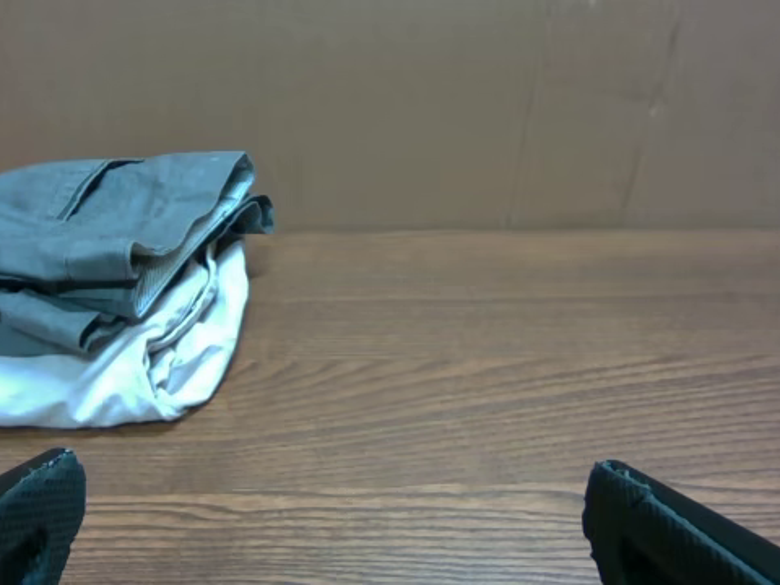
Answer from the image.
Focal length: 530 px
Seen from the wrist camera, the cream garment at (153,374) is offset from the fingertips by one hundred twenty millimetres to the left.
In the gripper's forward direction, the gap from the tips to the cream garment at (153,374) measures two hundred fourteen millimetres.
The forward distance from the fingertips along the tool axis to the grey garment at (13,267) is two hundred four millimetres.
